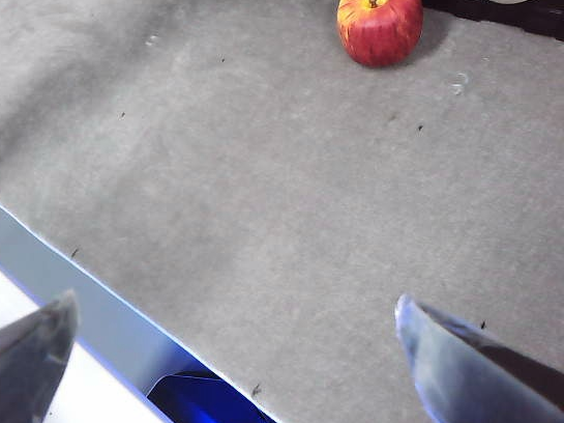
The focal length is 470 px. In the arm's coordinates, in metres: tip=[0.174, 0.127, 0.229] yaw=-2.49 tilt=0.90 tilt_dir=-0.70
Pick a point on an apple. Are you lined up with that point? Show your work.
Apple: pixel (381, 18)
Going straight down, the gripper lands at: (323, 406)
Offset right in the picture ≈ 0.075 m
Offset up in the picture ≈ 0.273 m
Picture right, in the arm's axes = (cos(yaw), sin(yaw)) = (cos(-2.49), sin(-2.49)) = (-0.795, -0.606)
Picture up, in the arm's axes = (-sin(yaw), cos(yaw)) = (0.606, -0.795)
Move = offset right × picture right + offset up × picture up = 0.075 × (-0.795, -0.606) + 0.273 × (0.606, -0.795) = (0.106, -0.262) m
Target = tip + move = (0.174, 0.127) + (0.106, -0.262) = (0.280, -0.135) m
Length of the move = √(0.106² + (-0.262)²) = 0.283 m
Lined up (within 0.02 m)? 0.283 ≥ 0.02, so no
